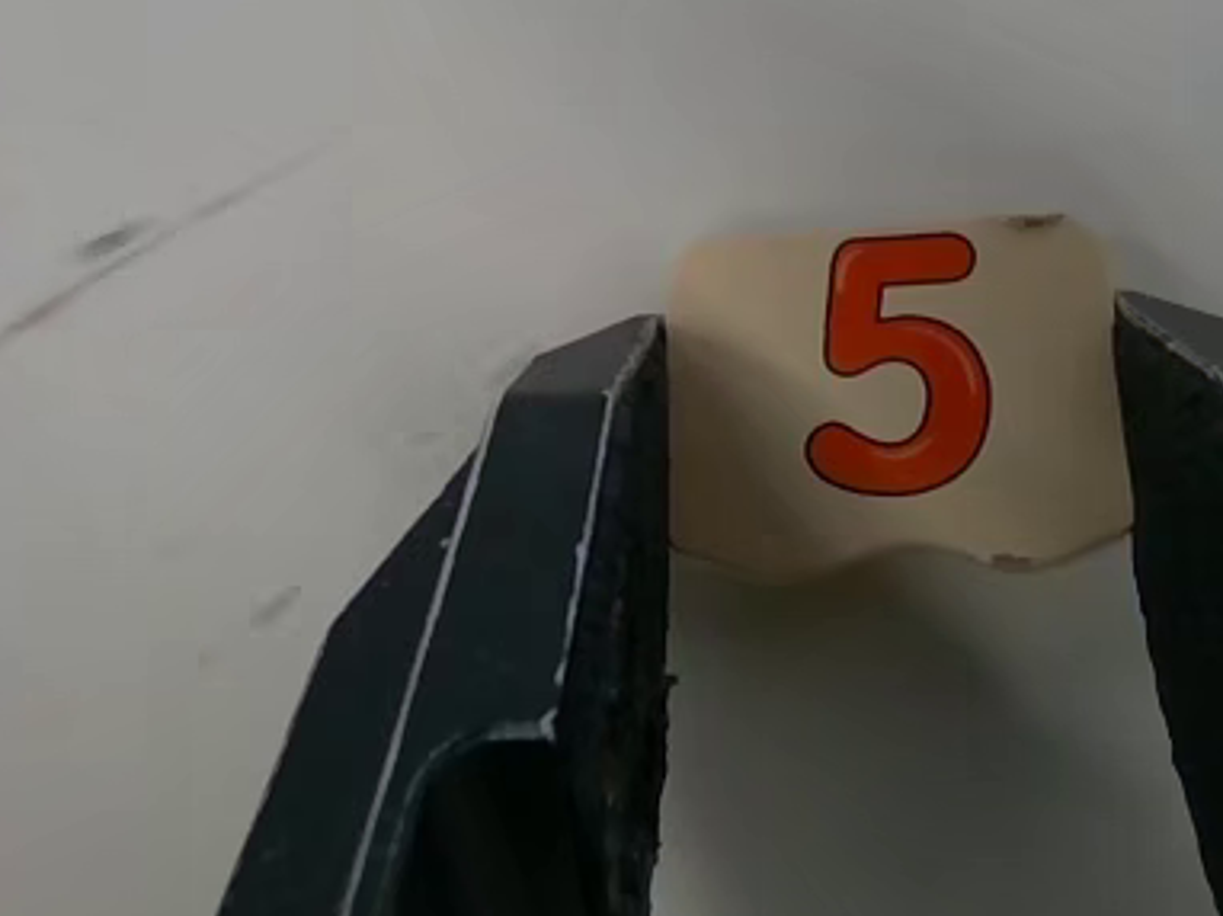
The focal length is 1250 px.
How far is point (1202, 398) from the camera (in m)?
0.079
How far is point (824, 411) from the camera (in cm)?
9.7
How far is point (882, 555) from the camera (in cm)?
9.3
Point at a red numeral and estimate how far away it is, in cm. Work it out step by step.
Position in the image: (866, 341)
Endpoints: (827, 365), (984, 365)
Apparent span = 984 - 827 = 157 px
Actual span ≈ 1.2 cm
Depth = focal length · actual span / apparent span = 1250 · 1.2 / 157 = 9.6 cm
